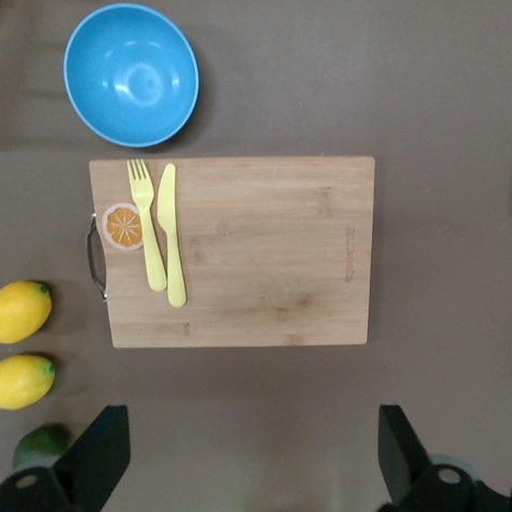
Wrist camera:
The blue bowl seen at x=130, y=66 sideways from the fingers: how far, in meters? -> 0.154m to the left
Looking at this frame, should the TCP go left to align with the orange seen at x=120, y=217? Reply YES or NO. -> YES
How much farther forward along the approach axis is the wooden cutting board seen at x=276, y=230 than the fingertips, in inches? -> Approx. 13.9in
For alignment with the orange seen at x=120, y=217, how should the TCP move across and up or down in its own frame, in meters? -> 0.180m to the left; 0.076m up
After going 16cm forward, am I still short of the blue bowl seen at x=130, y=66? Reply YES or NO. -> YES
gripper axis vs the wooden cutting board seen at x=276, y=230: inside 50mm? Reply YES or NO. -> NO
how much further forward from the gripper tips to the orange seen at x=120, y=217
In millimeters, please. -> Approx. 344mm
